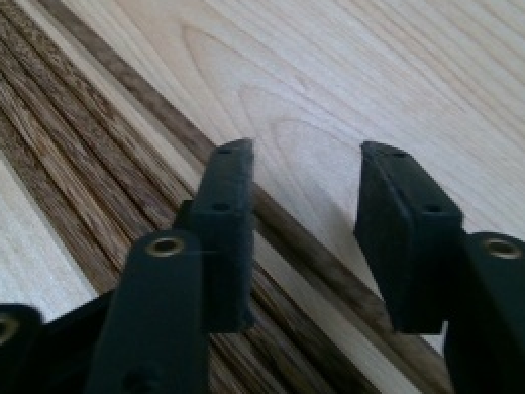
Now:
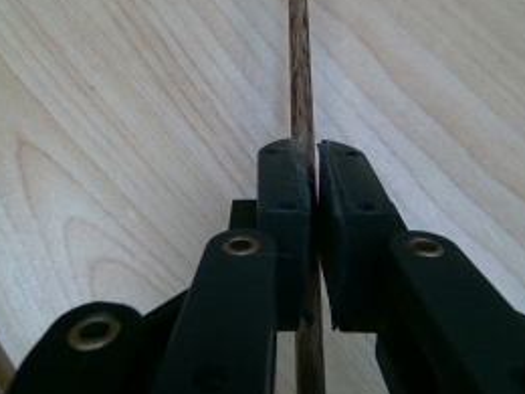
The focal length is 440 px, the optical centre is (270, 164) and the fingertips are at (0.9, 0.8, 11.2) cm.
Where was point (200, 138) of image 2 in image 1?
[353, 16]
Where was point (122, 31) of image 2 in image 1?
out of view
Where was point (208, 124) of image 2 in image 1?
[359, 5]
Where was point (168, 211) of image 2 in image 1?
[338, 77]
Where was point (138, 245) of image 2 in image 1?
[317, 107]
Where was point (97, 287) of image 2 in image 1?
[282, 142]
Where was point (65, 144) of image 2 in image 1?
[226, 26]
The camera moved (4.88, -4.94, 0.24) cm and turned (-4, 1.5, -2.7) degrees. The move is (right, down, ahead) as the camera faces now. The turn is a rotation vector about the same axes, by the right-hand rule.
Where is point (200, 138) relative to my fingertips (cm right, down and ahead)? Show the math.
Same point in image 1: (353, 16)
Lens distortion: small
Corrected for the turn = (353, 16) rotated by (4, -1.5, 2.7) degrees = (351, -14)
Shift in y = -14 - 138 = -152 px
Pixels from centre = -14 - 164 = -178 px
Depth = (focal length * move down - pixels from centre * move ahead) / shift = (440 * (-4.94) - (-178) * 0.24) / (-152) = (-2173.6 - (-42.72)) / (-152) = -2130.88 / (-152) = 14.0 cm
Right of the camera = (x - centre x) * depth / focal length = (200 - 270) * 14.0 / 440 = -2.2 cm
Down from the camera = (y - centre y) * depth / focal length = (138 - 164) * 14.0 / 440 = -0.8 cm
From the fingertips = (right, down, depth) - fingertips = (-2.2, -0.8, 14.0) - (0.9, 0.8, 11.2) = (-3.1, -1.6, 2.8) cm
Would the fingertips close on that exact spot? no
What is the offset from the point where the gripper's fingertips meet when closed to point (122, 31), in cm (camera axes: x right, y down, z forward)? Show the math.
Same point in image 1: out of view, so can't triangulate
Depth: about 15.4 cm
Right of the camera = (x - centre x) * depth / focal length = (122 - 270) * 15.4 / 440 = -5.2 cm
Down from the camera = (y - centre y) * depth / focal length = (31 - 164) * 15.4 / 440 = -4.7 cm
From the fingertips = (right, down, depth) - fingertips = (-5.2, -4.7, 15.4) - (0.9, 0.8, 11.2) = (-6.1, -5.5, 4.2) cm
Would the fingertips close on that exact spot? no
